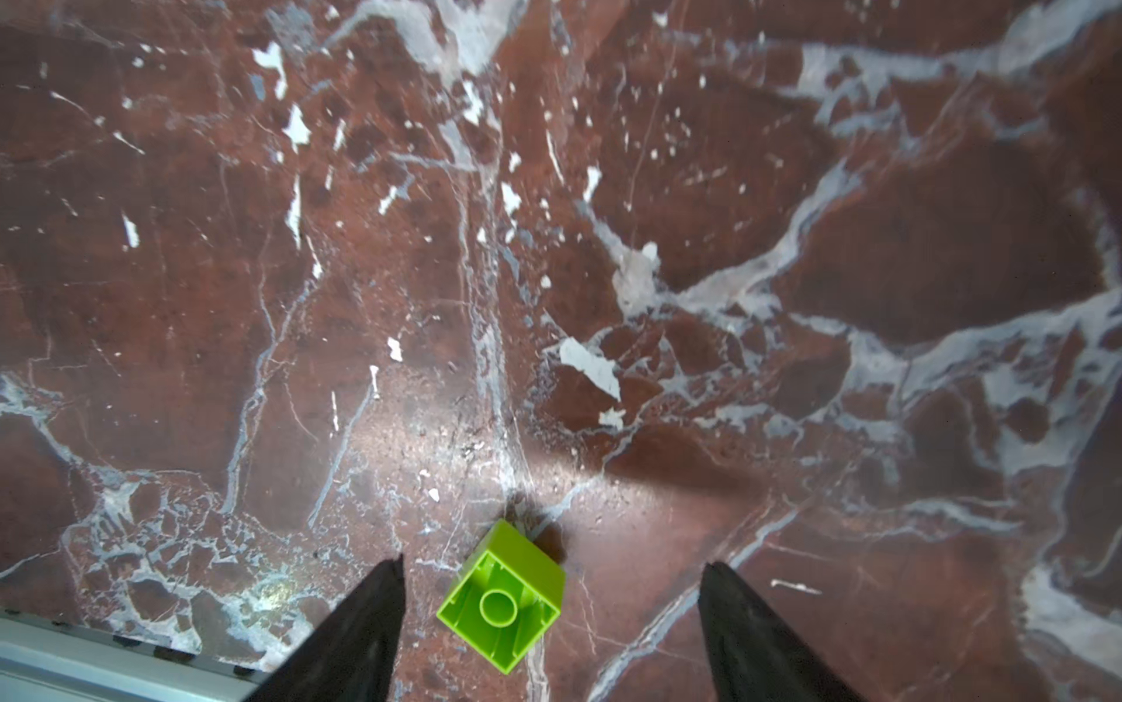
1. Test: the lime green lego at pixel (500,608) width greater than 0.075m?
no
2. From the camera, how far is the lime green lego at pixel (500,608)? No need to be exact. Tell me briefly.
The lime green lego at pixel (500,608) is at a depth of 5in.
